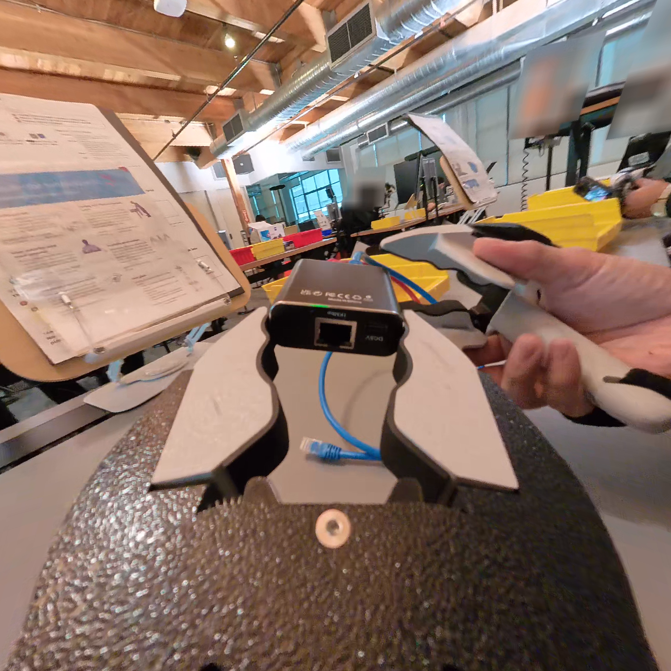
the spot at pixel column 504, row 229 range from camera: 0.172 m
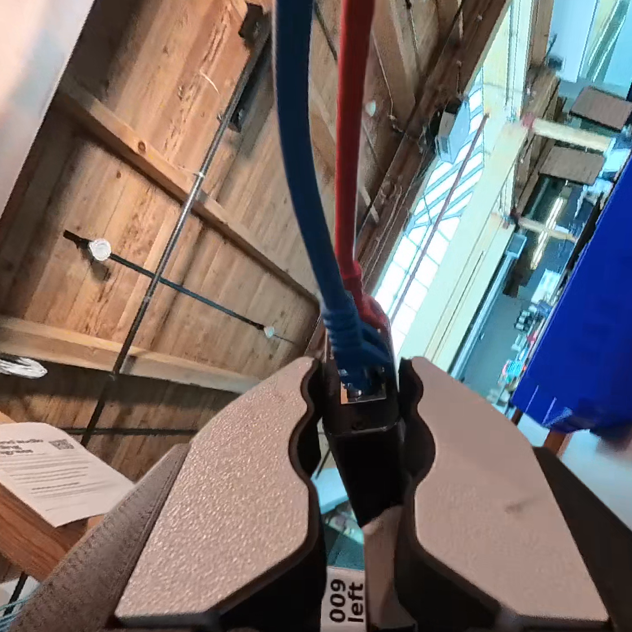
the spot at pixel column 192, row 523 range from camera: 0.074 m
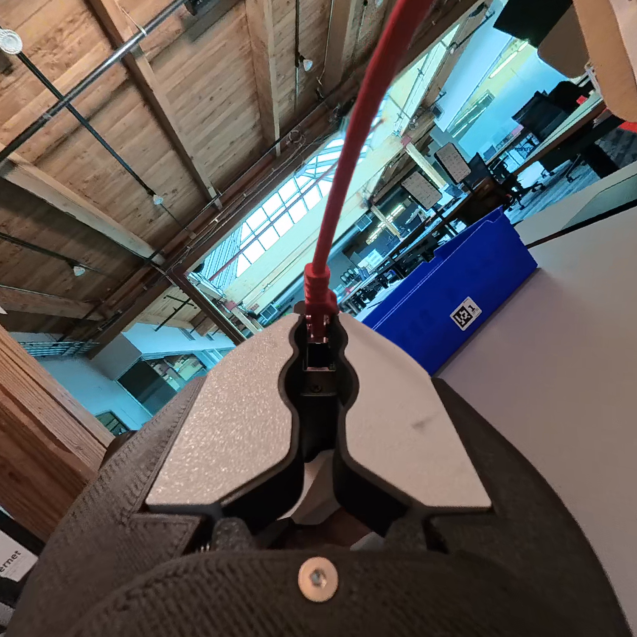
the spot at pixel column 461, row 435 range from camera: 0.076 m
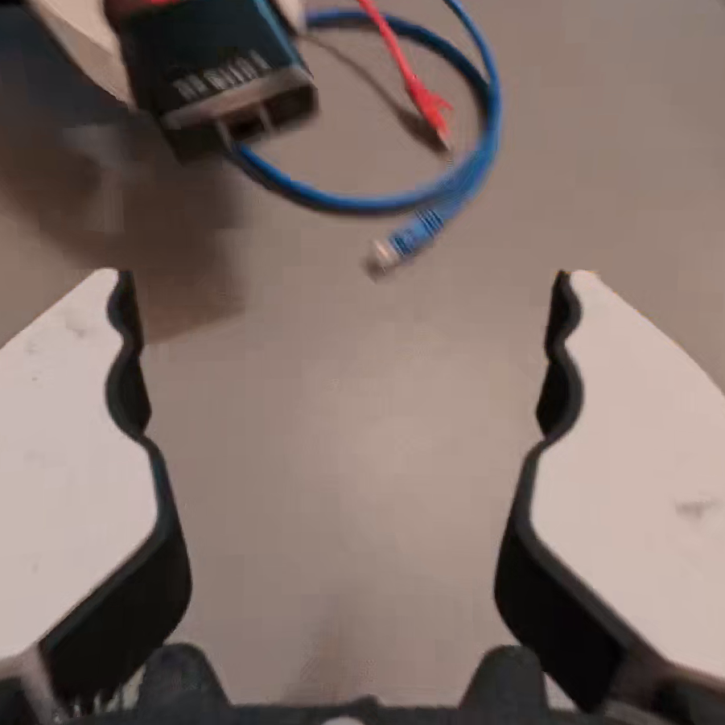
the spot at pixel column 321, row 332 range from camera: 0.293 m
